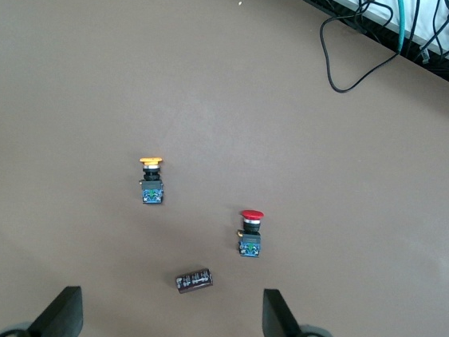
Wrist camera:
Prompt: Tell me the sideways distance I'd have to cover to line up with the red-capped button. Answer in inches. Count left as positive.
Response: -4.3

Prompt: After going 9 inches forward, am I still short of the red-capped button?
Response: yes

